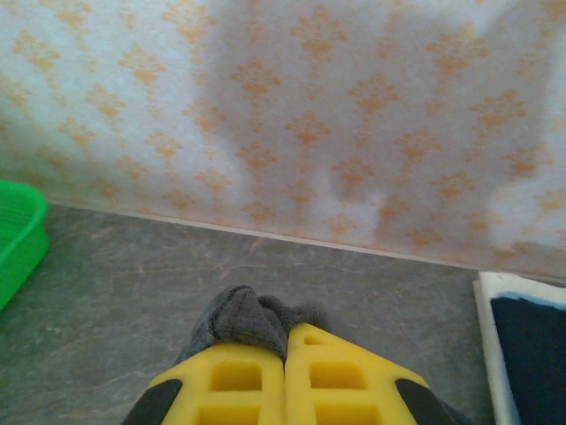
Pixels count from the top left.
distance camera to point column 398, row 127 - 43.0 centimeters
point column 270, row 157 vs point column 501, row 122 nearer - point column 501, row 122
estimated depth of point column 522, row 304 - 44.9 centimeters
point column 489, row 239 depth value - 56.2 centimeters
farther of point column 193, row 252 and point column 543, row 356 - point column 193, row 252
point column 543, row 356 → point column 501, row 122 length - 27.9 centimeters
